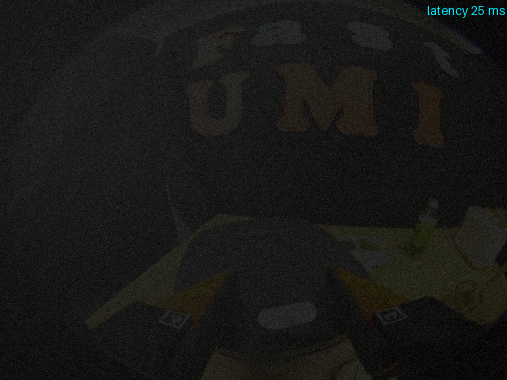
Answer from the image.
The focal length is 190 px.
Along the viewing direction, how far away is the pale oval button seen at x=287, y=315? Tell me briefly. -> It's roughly 4.2 in from the lens.
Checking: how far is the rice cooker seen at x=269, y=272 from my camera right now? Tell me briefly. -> The rice cooker seen at x=269, y=272 sits about 6.4 in away.
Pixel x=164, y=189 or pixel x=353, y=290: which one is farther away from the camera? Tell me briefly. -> Looks like pixel x=164, y=189.
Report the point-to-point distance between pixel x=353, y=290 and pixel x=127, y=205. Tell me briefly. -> Around 36.4 in.
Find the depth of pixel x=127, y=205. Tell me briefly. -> Close to 28.4 in.
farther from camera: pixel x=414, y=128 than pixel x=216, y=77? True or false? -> false
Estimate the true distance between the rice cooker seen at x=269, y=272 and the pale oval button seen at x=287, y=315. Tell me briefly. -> They're about 2.4 in apart.
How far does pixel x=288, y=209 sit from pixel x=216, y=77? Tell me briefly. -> It's about 27.9 in.
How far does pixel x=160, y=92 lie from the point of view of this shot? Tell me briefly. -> About 30.3 in.
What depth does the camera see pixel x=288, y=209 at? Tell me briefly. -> Around 28.5 in.
